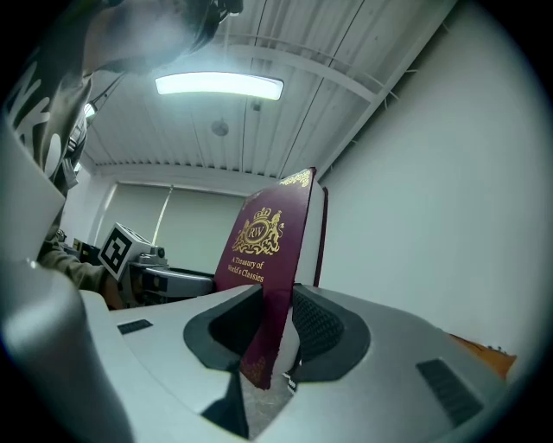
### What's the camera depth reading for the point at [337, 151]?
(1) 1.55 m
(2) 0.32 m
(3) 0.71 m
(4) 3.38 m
(1) 1.55 m

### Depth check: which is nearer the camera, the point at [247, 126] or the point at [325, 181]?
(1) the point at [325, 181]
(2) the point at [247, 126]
(2) the point at [247, 126]

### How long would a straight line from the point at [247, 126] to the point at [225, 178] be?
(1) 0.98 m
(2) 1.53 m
(1) 0.98 m

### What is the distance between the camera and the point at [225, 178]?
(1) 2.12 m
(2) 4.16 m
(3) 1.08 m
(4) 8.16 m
(1) 2.12 m

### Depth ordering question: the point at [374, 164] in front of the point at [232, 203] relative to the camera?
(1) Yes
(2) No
(1) Yes

